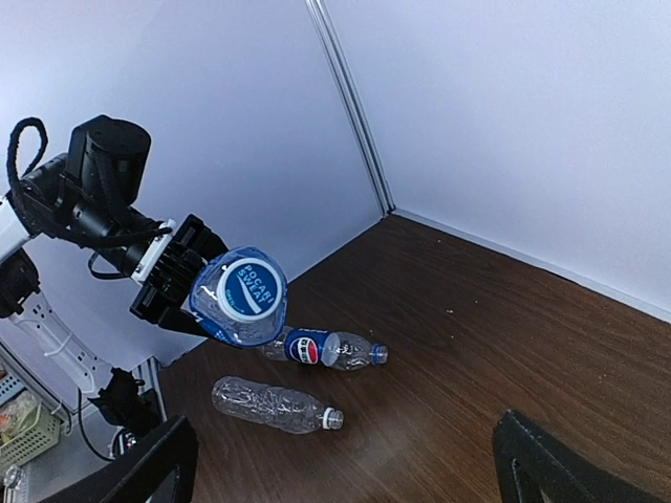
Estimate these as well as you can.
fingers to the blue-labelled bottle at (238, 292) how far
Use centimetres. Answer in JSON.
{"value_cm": 12.3}
